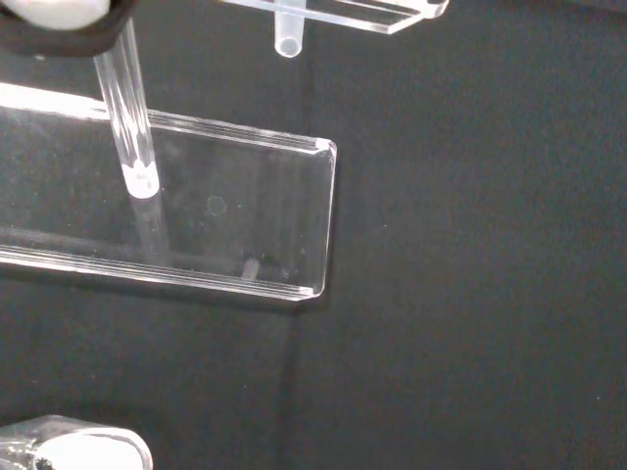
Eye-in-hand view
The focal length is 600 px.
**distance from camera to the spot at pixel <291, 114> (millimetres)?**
Approx. 357 mm

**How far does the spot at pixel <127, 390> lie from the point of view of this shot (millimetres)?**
Approx. 275 mm

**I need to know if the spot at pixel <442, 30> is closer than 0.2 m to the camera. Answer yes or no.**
No

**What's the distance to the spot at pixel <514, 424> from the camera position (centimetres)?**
Approx. 29.9 cm

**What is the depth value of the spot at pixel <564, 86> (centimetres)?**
Approx. 40.5 cm

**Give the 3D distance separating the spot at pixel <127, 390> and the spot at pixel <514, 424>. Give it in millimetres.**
Approx. 187 mm

